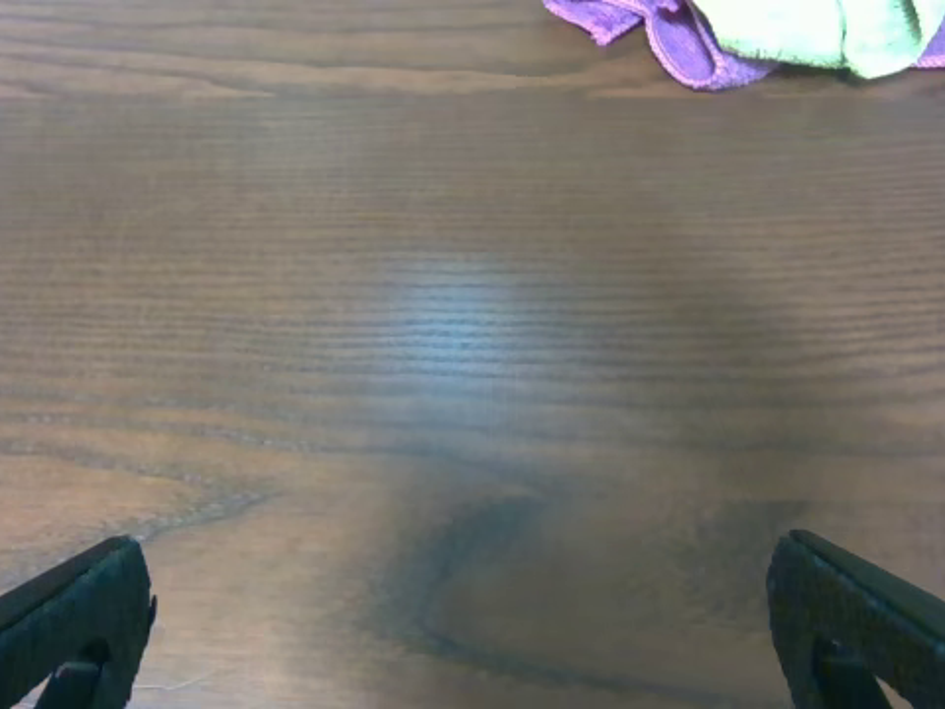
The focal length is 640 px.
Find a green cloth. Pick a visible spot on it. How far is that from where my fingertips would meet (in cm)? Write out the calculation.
Where the fingertips would meet: pixel (445, 586), depth ~ 9.5 cm
Green cloth: pixel (861, 36), depth ~ 26.7 cm
Forward = object depth - fingertip depth = 26.7 - 9.5 = 17.2 cm
Right of the fingertips ~ 17.5 cm
Down from the fingertips ~ -16.8 cm
Distance = sqrt(forward**2 + right**2 + down**2) = sqrt(17.2**2 + 17.5**2 + (-16.8)**2) = 29.7 cm
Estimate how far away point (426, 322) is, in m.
0.22
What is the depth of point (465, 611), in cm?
17.4
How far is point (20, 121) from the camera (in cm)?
27.4
